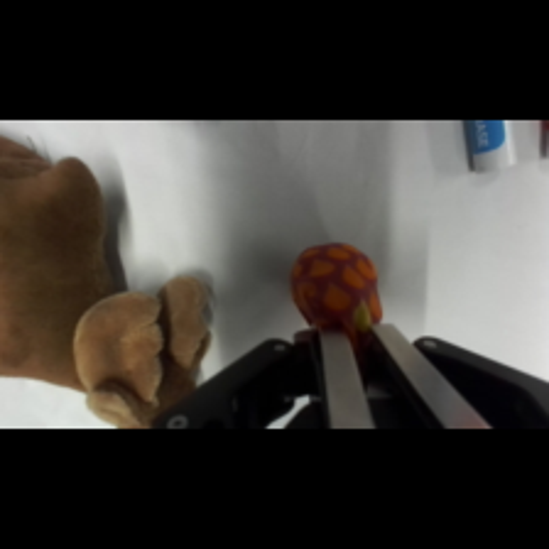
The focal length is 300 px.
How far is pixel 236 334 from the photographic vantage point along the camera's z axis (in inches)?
7.68

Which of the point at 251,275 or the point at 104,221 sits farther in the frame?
the point at 251,275

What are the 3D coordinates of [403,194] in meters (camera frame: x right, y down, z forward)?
(0.074, -0.049, 0.172)

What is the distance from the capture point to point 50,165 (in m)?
0.145

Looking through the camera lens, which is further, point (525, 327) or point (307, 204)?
point (525, 327)

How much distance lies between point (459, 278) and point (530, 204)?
5.7 centimetres

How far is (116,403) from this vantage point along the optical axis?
5.50 inches

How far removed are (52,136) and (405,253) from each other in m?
0.209

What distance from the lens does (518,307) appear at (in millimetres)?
195

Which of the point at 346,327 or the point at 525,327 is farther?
the point at 525,327

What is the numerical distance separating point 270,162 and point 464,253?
5.13 inches

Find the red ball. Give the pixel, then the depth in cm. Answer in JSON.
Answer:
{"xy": [334, 283], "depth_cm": 12.9}

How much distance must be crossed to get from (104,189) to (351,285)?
0.145m

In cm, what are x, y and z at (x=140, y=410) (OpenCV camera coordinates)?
(-6.7, 6.6, 14.7)

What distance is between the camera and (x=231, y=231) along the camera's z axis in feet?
0.576

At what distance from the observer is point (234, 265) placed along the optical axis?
0.182 meters

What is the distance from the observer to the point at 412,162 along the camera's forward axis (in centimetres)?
16.7

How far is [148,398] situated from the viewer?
0.150m

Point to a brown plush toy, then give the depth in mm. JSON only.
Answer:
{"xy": [87, 295], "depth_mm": 149}
